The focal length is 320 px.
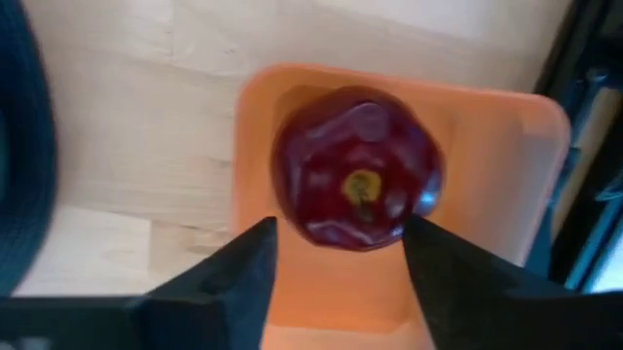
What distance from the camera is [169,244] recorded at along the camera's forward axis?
0.21 m

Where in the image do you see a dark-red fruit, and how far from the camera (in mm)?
(359,167), 109 mm

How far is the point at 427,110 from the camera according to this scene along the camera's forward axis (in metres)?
0.18

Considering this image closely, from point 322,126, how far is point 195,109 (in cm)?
10.0

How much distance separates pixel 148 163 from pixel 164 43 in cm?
7.0

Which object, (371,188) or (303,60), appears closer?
(371,188)

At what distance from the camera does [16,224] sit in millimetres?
193

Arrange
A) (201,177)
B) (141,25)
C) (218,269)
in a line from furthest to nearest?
(201,177)
(141,25)
(218,269)

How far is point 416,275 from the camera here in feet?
0.32

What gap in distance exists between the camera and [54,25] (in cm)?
16.3

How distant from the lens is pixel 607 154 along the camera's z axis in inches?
7.06

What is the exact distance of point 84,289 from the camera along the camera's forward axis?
21.7cm

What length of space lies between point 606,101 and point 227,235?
23.7cm

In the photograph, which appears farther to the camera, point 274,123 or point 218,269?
point 274,123

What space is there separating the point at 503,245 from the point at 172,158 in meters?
0.19

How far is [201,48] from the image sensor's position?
0.552 ft

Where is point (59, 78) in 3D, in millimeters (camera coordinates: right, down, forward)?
(-138, -53, 171)

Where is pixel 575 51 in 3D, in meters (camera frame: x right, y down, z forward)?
(0.135, -0.063, 0.159)
